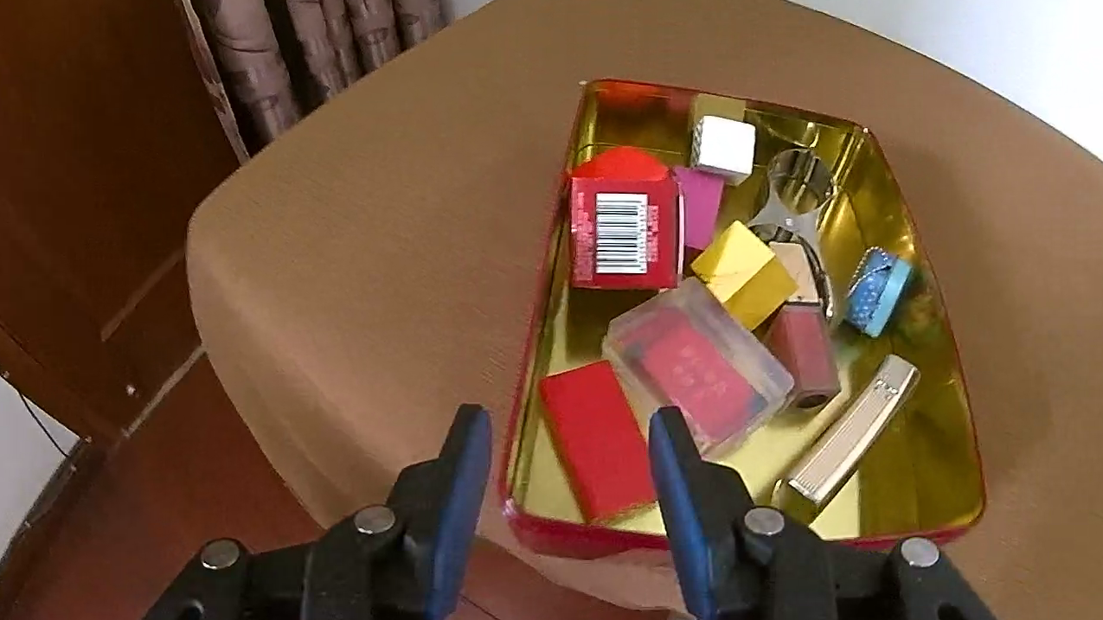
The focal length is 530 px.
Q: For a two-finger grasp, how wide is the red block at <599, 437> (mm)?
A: Approximately 32 mm.
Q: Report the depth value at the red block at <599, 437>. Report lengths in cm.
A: It's roughly 19.5 cm from the lens.
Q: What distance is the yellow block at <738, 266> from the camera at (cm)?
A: It's about 22.1 cm away.
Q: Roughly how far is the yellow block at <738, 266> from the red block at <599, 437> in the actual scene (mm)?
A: Around 93 mm, point to point.
